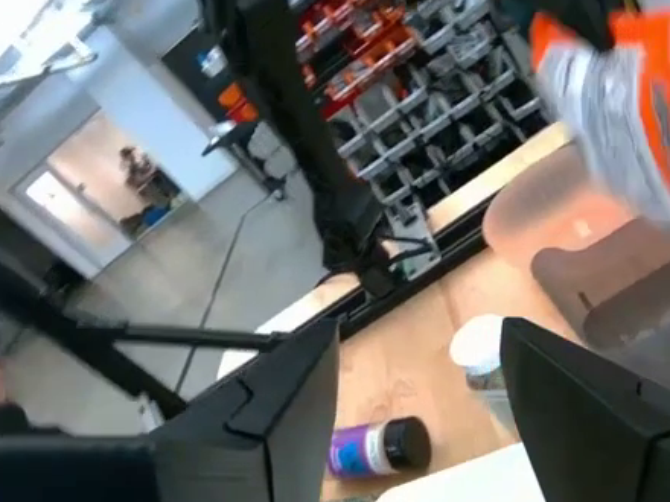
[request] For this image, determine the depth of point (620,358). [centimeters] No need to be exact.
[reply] 30 cm
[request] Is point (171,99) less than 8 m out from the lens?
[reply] yes
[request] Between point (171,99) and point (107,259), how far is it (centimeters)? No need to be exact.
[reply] 183 cm
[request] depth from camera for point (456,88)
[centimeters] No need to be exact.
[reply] 209 cm
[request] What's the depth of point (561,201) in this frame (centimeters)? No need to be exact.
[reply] 53 cm
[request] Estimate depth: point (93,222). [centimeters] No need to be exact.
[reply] 525 cm
